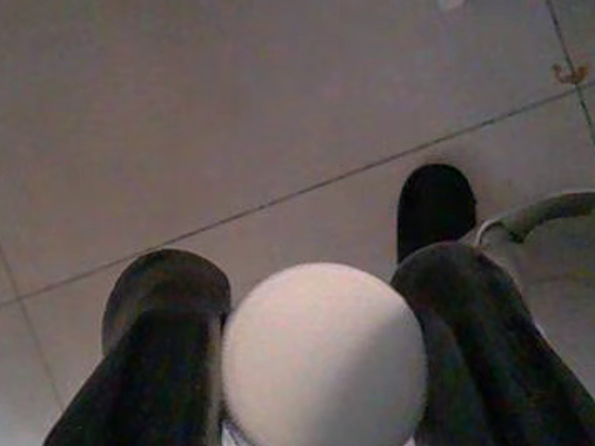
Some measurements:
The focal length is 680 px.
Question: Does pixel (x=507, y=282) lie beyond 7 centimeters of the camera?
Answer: yes

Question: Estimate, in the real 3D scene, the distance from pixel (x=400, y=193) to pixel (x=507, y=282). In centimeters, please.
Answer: 57.8 centimeters

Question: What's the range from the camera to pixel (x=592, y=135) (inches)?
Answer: 25.2 inches

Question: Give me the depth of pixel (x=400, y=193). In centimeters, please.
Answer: 65.9 centimeters

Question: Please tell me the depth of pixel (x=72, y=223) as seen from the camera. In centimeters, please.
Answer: 69.5 centimeters

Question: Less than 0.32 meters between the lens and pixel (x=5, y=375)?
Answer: no

